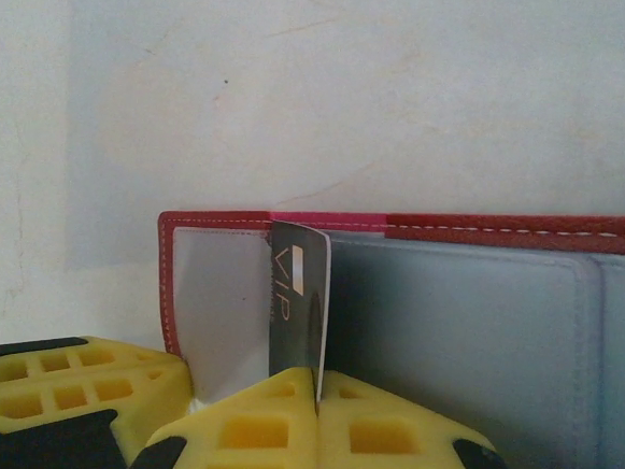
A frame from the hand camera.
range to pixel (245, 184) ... 13 cm
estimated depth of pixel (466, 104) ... 9 cm
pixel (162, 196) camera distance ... 17 cm
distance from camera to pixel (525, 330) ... 8 cm
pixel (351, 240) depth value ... 10 cm
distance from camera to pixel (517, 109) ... 8 cm
